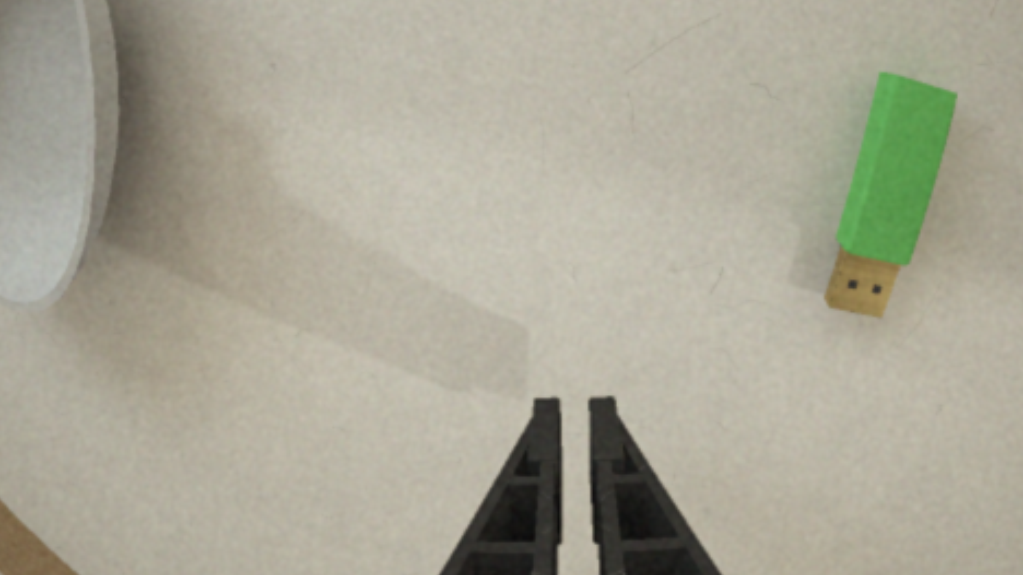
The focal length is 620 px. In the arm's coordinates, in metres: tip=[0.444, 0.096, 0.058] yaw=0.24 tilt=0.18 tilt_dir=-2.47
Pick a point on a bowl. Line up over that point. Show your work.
Bowl: at (12, 88)
Going straight down, the gripper lands at: (587, 390)
Offset right in the image ≈ -0.176 m
Offset up in the image ≈ 0.076 m
Image right, in the arm's axes = (cos(yaw), sin(yaw)) = (cos(0.24), sin(0.24)) = (0.971, 0.238)
Image up, in the arm's axes = (-sin(yaw), cos(yaw)) = (-0.238, 0.971)
Move = offset right × image right + offset up × image up = -0.176 × (0.971, 0.238) + 0.076 × (-0.238, 0.971) = (-0.189, 0.032) m
New position = tip + move = (0.444, 0.096) + (-0.189, 0.032) = (0.255, 0.128) m
Length of the move = √((-0.189)² + 0.032²) = 0.192 m
Lined up to begin with (within 0.02 m)? 0.192 ≥ 0.02, so no
